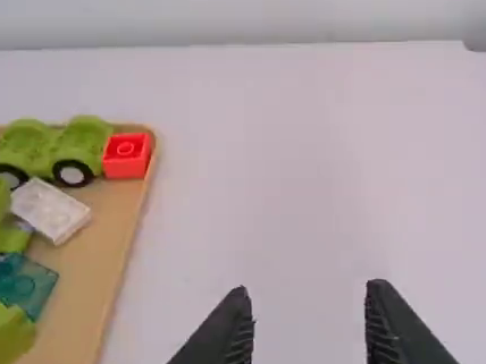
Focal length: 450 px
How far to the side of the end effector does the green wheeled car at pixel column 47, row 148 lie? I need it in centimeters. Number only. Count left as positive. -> +21.1
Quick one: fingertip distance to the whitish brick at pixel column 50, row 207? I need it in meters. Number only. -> 0.295
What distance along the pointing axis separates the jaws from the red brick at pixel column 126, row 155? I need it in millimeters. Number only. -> 245
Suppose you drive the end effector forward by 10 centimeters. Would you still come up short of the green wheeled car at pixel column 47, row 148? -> Yes
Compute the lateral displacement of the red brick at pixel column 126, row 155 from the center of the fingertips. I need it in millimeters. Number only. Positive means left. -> +146
